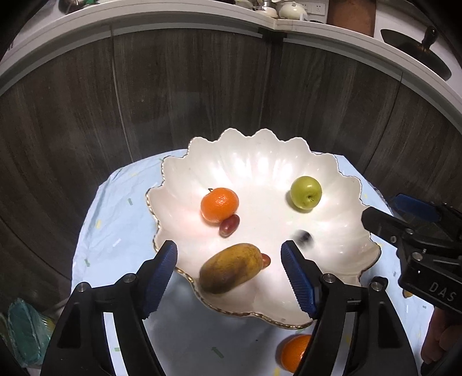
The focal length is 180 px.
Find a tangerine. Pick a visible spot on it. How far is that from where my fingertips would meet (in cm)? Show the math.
Where the fingertips would meet: pixel (228, 242), depth ≈ 13.1 cm
Tangerine: pixel (219, 204), depth ≈ 20.0 cm
Ahead = object depth - fingertip depth = 20.0 - 13.1 = 6.9 cm
Right of the fingertips ≈ -1.0 cm
Down from the fingertips ≈ -2.6 cm
Straight-line distance = √(ahead² + right² + down²) = √(6.9² + (-1.0)² + (-2.6)²) = 7.4 cm
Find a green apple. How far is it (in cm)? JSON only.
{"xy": [305, 189], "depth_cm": 22.5}
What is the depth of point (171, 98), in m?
0.335
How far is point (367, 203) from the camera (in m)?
0.274
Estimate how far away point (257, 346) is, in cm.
13.1
